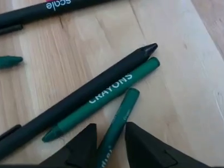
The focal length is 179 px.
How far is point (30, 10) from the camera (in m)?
0.129
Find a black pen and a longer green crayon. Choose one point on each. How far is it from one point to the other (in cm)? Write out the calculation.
Black pen: at (67, 104), depth ≈ 11.1 cm
Longer green crayon: at (102, 100), depth ≈ 11.1 cm
Offset in the image plane ≈ 2.2 cm
Depth offset = 11.1 - 11.1 = 0.0 cm
Distance = √(offset in the image plane² + depth offset²) = √(2.2² + 0.0²) = 2.2 cm
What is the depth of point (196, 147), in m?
0.106
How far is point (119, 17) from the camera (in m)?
0.129
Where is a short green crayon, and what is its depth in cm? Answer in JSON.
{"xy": [116, 128], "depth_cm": 10.7}
